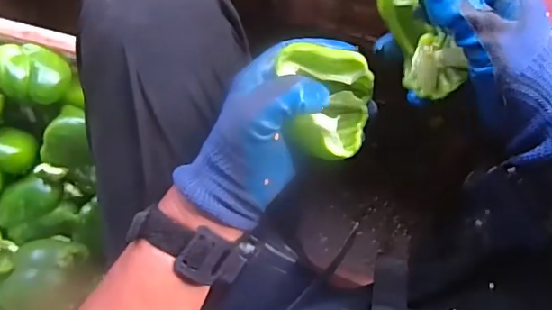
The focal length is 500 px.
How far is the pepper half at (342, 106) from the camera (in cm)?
36.8
